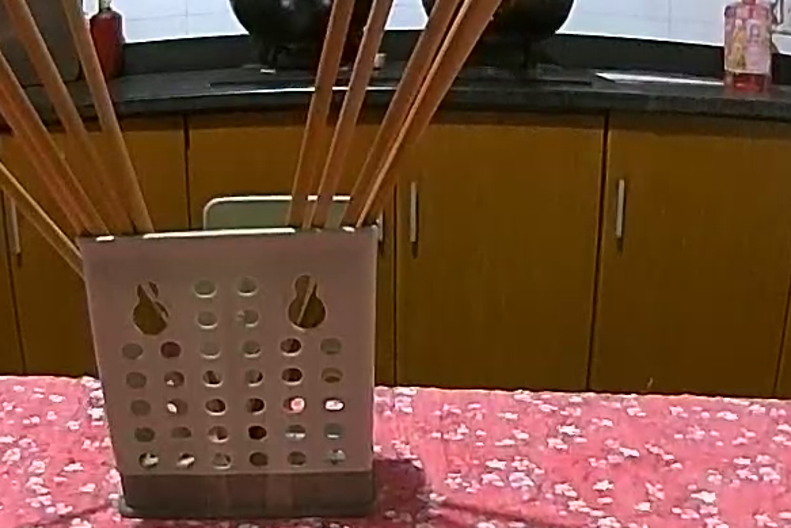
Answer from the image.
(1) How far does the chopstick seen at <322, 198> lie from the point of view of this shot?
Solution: 34.1 cm.
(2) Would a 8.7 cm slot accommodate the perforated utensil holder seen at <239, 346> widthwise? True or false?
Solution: False.
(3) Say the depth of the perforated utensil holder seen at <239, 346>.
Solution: 36.9 cm.
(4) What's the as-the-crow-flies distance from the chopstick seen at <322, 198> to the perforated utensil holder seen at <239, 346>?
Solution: 7.7 cm.
